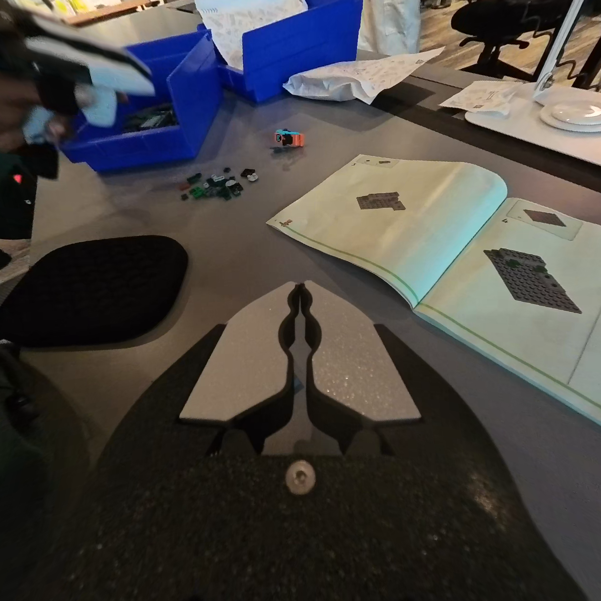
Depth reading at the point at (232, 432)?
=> 6.1 centimetres
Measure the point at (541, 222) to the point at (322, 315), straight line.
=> 26.8 centimetres
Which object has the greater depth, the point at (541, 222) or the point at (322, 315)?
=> The point at (541, 222)
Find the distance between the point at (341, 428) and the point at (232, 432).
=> 2.9 centimetres
